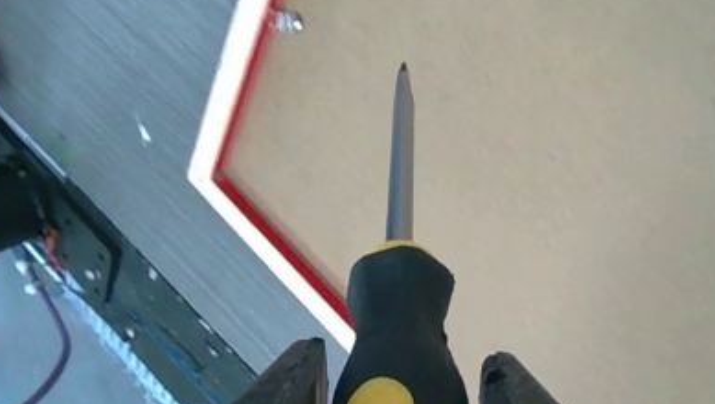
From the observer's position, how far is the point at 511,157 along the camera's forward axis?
0.317m

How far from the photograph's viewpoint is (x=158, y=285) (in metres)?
0.573

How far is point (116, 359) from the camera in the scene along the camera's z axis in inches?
26.11

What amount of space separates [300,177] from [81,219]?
0.831 feet

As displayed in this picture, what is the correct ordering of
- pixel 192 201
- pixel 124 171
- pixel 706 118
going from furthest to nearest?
1. pixel 124 171
2. pixel 192 201
3. pixel 706 118

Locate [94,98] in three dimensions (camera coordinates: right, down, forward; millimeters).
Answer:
(-170, -67, 538)

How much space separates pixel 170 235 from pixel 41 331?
285 mm

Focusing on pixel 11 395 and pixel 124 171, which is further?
pixel 11 395

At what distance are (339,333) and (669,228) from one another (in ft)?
0.650

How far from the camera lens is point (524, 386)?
119 mm

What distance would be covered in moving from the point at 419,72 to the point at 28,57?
1.150 feet

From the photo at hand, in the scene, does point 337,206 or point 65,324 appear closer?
point 337,206

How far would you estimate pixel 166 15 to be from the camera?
452 millimetres

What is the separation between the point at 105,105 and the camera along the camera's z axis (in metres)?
0.531

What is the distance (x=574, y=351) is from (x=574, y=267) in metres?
0.041

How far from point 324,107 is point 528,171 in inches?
4.36

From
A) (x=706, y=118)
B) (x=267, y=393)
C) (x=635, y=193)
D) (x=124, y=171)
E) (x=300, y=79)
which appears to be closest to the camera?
(x=267, y=393)

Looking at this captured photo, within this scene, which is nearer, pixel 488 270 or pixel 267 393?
pixel 267 393

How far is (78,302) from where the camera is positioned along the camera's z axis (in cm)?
66.8

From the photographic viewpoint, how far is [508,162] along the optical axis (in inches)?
12.60

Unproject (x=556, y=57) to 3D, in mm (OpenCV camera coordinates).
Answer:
(73, -52, 289)

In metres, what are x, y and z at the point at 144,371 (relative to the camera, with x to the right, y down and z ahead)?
(-0.168, 0.135, 0.636)

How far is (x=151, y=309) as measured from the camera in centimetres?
59.1
